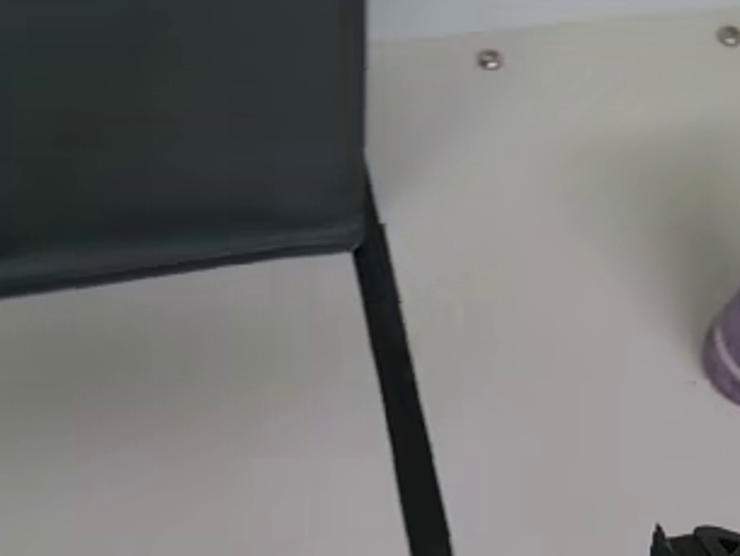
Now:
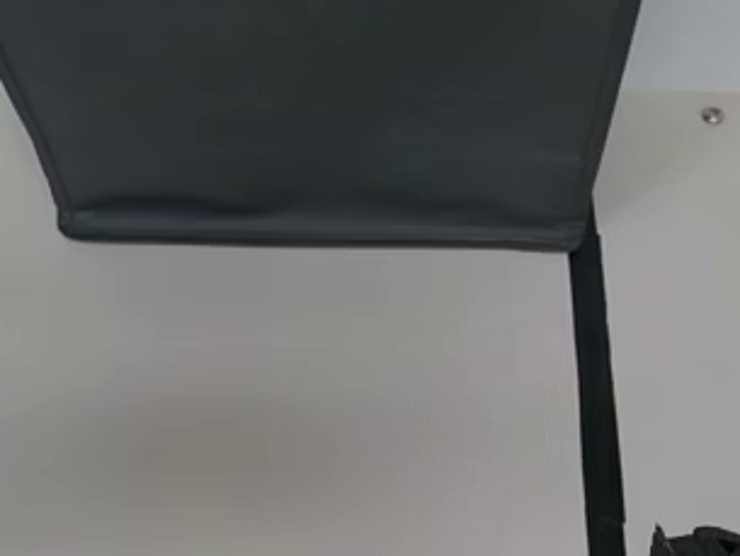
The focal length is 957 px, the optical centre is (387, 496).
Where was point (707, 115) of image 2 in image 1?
[483, 60]
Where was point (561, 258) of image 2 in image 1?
[345, 258]
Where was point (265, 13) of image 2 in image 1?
out of view
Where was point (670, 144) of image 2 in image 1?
[448, 100]
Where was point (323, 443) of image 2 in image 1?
[107, 526]
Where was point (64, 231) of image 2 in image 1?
out of view
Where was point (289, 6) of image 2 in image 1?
out of view
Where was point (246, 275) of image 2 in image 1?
out of view
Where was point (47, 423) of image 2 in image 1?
out of view
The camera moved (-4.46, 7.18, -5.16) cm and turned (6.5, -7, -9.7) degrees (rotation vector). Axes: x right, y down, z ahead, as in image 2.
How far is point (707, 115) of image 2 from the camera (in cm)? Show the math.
Match in image 1: (483, 60)
Lens distortion: small
With the camera's turn undone = (483, 60) rotated by (-6.5, 7, 9.7) degrees = (658, 207)
Shift in y = 207 − 115 = 92 px
Pixels from centre = 207 − 496 = -289 px
Depth = (focal length × move down − pixels from centre × move ahead) ÷ shift = (957 × 7.18 − (-289) × (-5.16)) ÷ 92 = (6871.26 − 1491.24) ÷ 92 = 5380.02 ÷ 92 = 58.5 cm
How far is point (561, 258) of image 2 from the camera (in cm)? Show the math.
Match in image 1: (345, 258)
Lens distortion: small
With the camera's turn undone = (345, 258) rotated by (-6.5, 7, 9.7) degrees = (492, 376)
Shift in y = 376 − 258 = 118 px
Pixels from centre = 376 − 496 = -120 px
Depth = (focal length × move down − pixels from centre × move ahead) ÷ shift = (957 × 7.18 − (-120) × (-5.16)) ÷ 118 = (6871.26 − 619.2) ÷ 118 = 6252.06 ÷ 118 = 53.0 cm
